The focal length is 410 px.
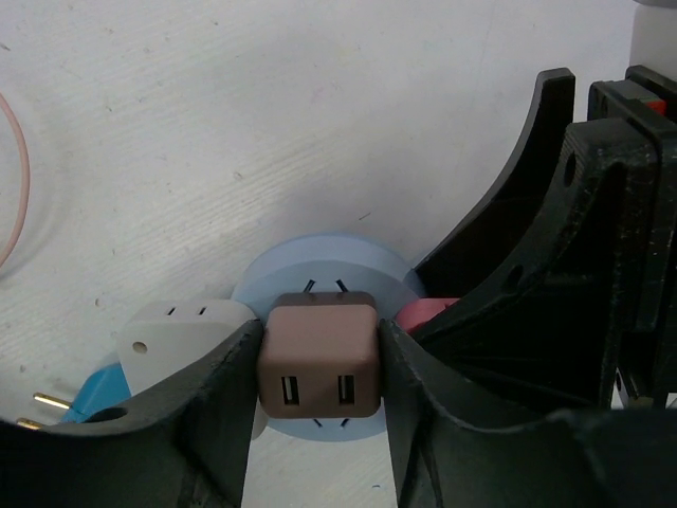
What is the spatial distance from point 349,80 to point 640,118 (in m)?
0.21

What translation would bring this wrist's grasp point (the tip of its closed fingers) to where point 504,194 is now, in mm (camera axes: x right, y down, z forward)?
(72, -50, 16)

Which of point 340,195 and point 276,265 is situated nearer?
point 276,265

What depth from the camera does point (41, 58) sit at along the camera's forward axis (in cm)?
21.2

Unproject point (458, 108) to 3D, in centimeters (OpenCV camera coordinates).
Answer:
(8.2, -10.8, 29.9)

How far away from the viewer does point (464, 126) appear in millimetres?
300

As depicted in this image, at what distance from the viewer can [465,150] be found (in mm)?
298

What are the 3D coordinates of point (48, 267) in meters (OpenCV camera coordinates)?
(-0.149, 0.005, 0.205)

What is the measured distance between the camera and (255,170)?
0.24 metres

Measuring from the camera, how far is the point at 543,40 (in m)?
0.33

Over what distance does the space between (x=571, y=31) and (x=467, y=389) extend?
1.250 feet

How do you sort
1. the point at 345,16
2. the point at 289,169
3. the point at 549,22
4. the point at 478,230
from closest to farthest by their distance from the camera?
1. the point at 478,230
2. the point at 289,169
3. the point at 345,16
4. the point at 549,22

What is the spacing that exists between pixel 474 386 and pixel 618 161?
55 mm

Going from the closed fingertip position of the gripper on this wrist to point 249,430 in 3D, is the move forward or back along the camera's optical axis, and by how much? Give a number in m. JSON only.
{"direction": "back", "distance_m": 0.028}

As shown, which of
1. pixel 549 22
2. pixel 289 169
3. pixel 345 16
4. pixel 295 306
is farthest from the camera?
pixel 549 22

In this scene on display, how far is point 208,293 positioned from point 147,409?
0.16 meters

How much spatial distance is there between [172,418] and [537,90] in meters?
0.16

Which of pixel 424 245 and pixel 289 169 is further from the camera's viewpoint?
pixel 424 245

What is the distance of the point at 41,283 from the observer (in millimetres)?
203

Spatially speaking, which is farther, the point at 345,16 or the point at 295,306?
the point at 345,16

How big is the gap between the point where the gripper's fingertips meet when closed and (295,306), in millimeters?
12

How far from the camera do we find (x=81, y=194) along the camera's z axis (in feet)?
0.70

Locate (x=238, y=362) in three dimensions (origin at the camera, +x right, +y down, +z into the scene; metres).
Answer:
(-0.028, 0.028, 0.109)

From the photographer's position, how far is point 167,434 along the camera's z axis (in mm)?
64

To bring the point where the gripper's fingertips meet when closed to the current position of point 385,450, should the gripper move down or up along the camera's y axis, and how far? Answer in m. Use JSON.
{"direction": "down", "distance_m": 0.096}

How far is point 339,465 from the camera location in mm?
246

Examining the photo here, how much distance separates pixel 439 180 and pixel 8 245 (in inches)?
9.88
